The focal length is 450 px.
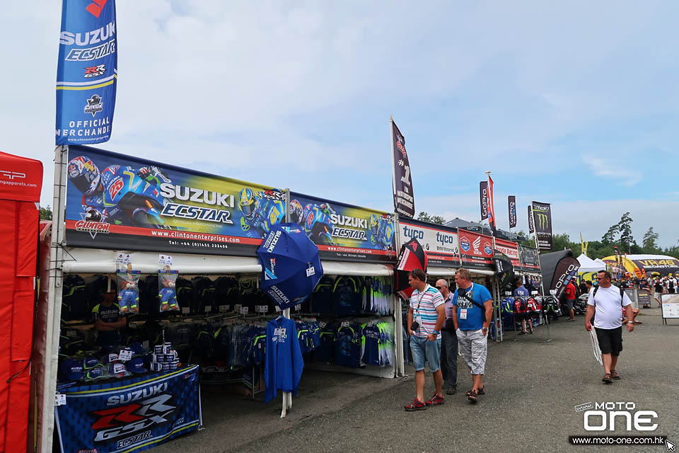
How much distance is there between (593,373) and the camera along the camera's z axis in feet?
25.5

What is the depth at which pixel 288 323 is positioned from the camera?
245 inches

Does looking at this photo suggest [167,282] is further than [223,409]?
No

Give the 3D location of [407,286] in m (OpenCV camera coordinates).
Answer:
(1.29, 1.13, 8.45)

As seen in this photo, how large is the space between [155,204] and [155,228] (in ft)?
0.92

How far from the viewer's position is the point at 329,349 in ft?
28.8

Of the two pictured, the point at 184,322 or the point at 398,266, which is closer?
the point at 184,322

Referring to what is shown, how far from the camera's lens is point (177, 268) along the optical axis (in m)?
5.03

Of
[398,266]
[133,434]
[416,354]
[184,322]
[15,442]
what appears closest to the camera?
[15,442]

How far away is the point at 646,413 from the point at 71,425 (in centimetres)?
642

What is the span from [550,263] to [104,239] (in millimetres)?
20871

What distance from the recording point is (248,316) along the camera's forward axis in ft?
25.2

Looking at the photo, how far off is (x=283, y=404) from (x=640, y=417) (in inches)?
173

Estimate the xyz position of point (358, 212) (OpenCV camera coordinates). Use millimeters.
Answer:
(344, -253, 8188)

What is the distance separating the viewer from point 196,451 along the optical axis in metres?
4.81

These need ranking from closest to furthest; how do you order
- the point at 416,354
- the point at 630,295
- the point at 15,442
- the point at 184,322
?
the point at 15,442 < the point at 416,354 < the point at 184,322 < the point at 630,295

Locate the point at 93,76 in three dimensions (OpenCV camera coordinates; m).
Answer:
(-2.47, -1.50, 4.46)

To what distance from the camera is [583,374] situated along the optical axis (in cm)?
775

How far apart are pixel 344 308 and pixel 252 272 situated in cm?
340

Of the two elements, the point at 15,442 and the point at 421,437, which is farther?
the point at 421,437

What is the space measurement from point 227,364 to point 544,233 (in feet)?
51.2

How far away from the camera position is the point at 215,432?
546 cm

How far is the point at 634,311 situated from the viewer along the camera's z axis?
8.46 meters
